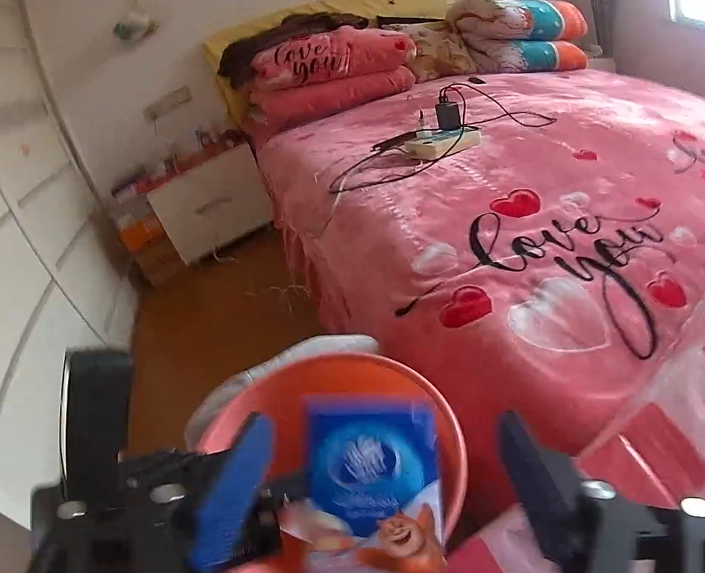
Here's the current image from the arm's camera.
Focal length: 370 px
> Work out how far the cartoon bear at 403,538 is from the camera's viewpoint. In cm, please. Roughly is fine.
Roughly 13 centimetres.
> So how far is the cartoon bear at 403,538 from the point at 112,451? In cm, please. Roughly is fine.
Roughly 12 centimetres.
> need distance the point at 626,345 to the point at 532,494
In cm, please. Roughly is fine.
Roughly 28 centimetres.
